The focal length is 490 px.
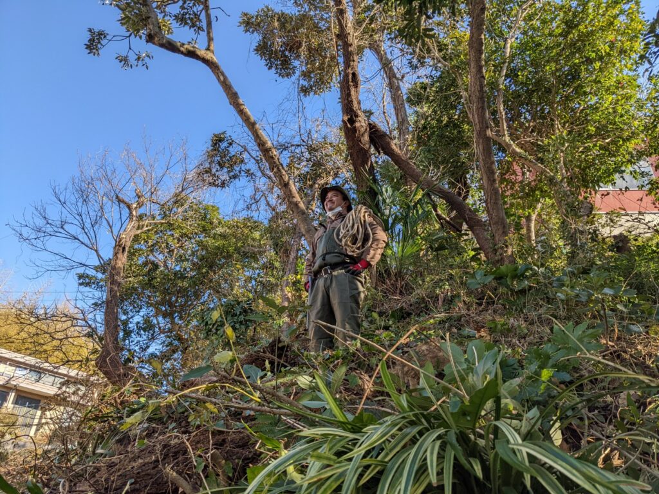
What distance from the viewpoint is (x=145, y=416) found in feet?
6.01

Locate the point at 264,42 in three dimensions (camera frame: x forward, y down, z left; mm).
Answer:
(10078, -4207, 1328)

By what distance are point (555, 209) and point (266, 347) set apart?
673 centimetres

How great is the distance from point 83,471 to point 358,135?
17.9 feet

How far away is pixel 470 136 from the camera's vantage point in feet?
30.1

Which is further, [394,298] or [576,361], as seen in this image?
[394,298]

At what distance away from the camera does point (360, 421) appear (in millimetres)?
1460

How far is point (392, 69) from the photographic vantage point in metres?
10.2

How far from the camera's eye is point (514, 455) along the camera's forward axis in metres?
1.15

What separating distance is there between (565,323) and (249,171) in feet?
28.7

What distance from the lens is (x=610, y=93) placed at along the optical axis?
8.85 metres

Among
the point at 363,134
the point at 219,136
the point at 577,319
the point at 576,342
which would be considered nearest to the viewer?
the point at 576,342

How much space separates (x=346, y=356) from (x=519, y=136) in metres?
7.91

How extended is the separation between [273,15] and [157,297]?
7.93 meters

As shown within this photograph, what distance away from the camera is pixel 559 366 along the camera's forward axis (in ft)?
6.78

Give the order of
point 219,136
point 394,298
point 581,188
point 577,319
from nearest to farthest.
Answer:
point 577,319 < point 394,298 < point 581,188 < point 219,136

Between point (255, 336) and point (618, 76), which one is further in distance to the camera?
point (618, 76)

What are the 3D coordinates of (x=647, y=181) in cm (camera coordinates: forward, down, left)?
(966, -128, -626)

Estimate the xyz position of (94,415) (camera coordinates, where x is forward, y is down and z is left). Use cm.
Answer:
(279, 96, 133)

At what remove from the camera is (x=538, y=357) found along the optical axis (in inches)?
79.5

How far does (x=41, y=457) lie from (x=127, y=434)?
42 cm

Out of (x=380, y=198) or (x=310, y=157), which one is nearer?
(x=380, y=198)

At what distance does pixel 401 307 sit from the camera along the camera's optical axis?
17.3 ft
